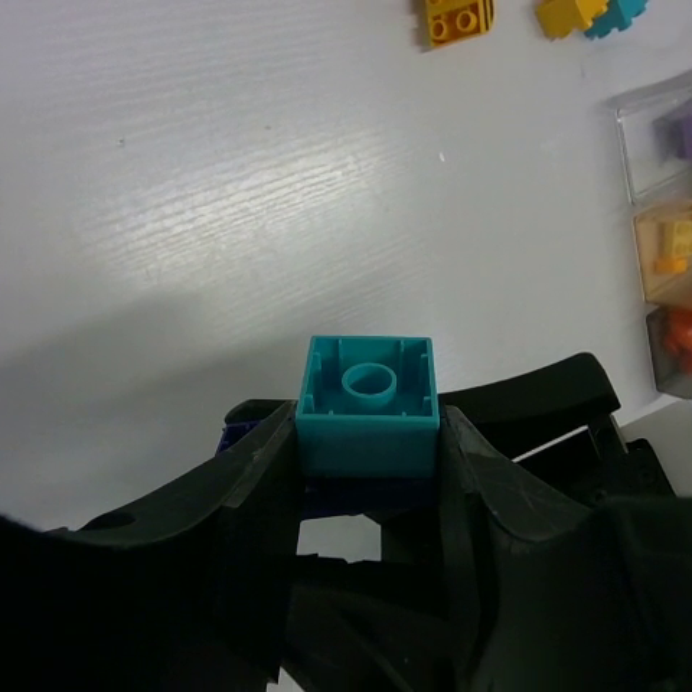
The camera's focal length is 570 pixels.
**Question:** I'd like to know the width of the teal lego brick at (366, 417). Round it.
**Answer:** 3 centimeters

